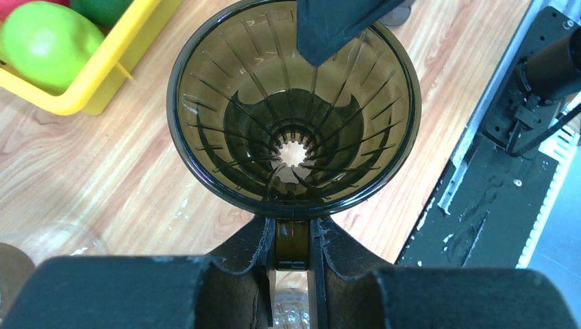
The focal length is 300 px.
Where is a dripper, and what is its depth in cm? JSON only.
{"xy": [295, 109], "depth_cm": 17.8}
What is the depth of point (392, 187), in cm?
31.8
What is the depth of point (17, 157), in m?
0.27
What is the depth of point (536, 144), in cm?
32.8
